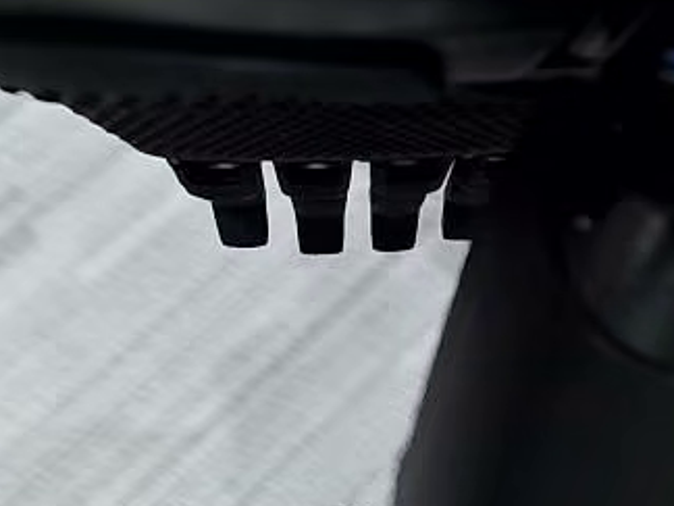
Operator: What depth would a depth sensor at the camera report for the spot at x=464, y=165? [m]
Robot: It's roughly 0.132 metres from the lens.
Operator: What is the distance between the camera and the spot at x=616, y=302? [m]
Robot: Maybe 0.042 metres.
Operator: Can you estimate how far the spot at x=279, y=105 is from the spot at x=643, y=338? [m]
Robot: About 0.045 metres apart.
Operator: Say the depth of the spot at x=464, y=125. [m]
Robot: Somewhere near 0.077 metres.
Operator: The spot at x=469, y=319 and the spot at x=464, y=165: distance? [m]
Robot: Around 0.082 metres, point to point.
Operator: Please estimate how far the spot at x=616, y=302 lies from the spot at x=69, y=479. [m]
Robot: That's roughly 0.633 metres.
